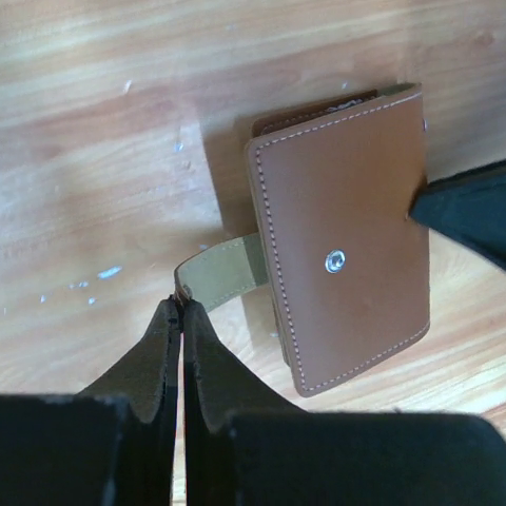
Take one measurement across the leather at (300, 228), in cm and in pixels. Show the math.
Real span ≈ 11.2 cm
Endpoints: (296, 109), (307, 395)
Span in pixels = √((307 - 296)² + (395 - 109)²) = 286 px
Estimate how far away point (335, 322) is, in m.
0.178
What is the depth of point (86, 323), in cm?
18.0
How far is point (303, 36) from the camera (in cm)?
16.5
